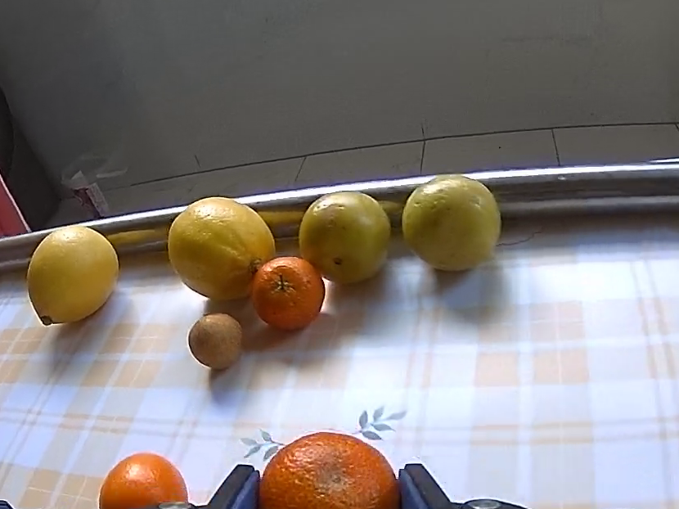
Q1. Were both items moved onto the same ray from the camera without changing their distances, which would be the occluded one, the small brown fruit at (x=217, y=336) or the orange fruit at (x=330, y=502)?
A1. the small brown fruit

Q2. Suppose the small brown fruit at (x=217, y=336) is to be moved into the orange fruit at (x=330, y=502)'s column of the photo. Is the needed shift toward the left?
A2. no

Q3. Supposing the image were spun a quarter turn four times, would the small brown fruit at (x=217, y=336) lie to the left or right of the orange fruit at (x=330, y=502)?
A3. left

